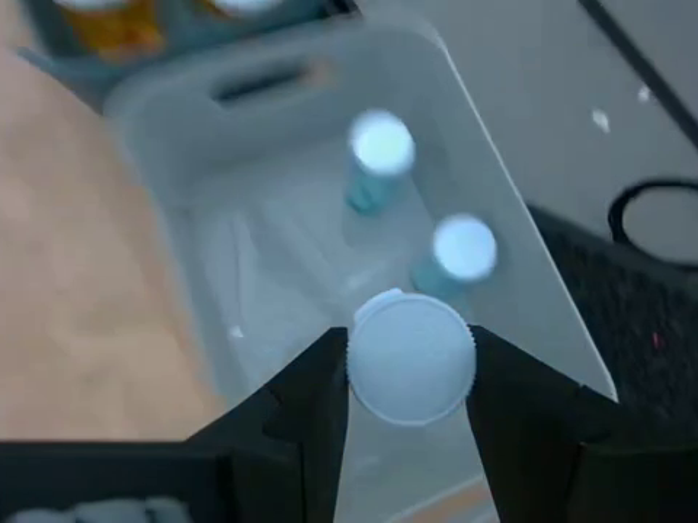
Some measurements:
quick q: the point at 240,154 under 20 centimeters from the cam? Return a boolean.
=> false
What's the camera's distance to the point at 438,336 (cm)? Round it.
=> 10 centimeters
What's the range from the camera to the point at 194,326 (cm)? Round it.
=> 19 centimeters
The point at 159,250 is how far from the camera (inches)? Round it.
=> 10 inches
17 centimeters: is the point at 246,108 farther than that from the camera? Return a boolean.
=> true
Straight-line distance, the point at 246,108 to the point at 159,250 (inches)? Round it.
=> 4 inches
